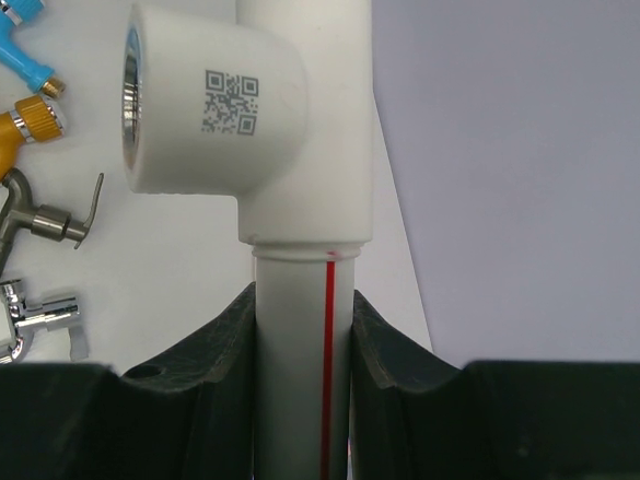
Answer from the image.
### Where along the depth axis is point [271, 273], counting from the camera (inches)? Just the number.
4.1

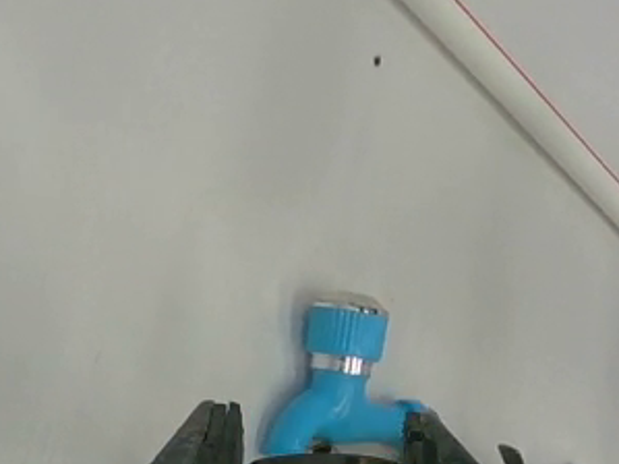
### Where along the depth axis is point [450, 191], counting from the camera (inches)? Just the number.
19.7

